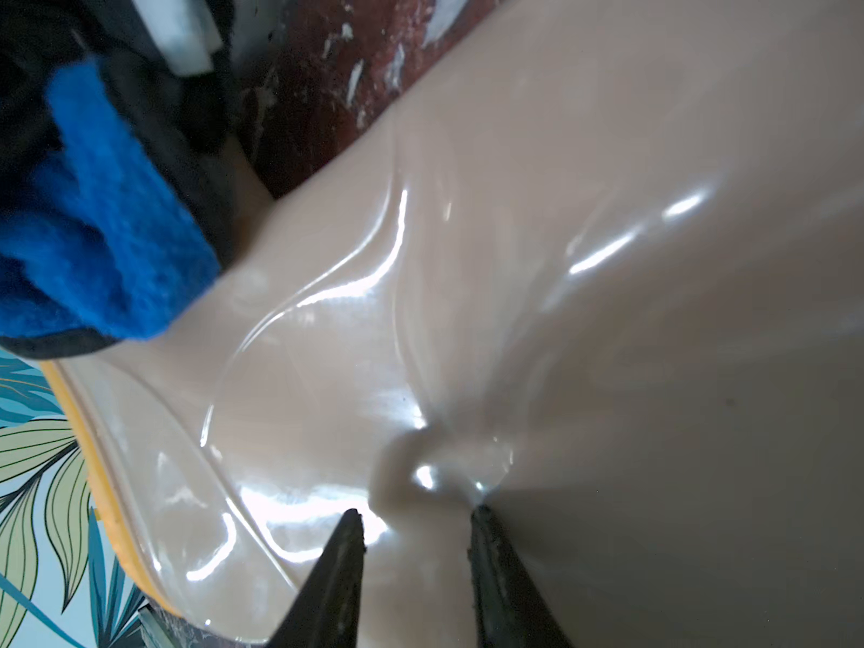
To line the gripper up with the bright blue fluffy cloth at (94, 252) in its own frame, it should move 8 cm left and 6 cm up.
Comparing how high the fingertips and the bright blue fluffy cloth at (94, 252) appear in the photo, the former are lower.
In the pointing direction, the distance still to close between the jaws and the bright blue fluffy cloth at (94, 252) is 2 cm.
